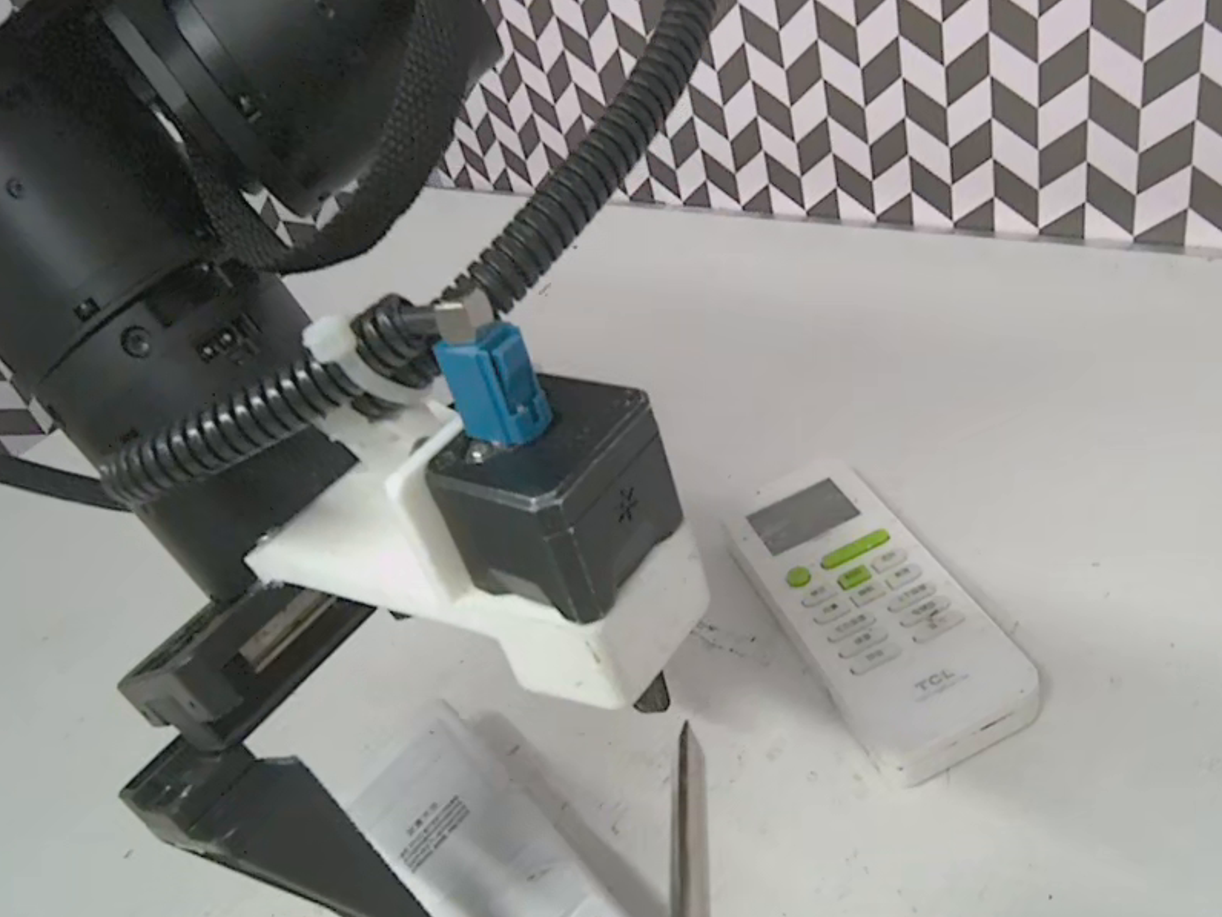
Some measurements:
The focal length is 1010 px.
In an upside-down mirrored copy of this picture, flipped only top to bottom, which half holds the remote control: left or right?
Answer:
right
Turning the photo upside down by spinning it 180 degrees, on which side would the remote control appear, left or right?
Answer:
left
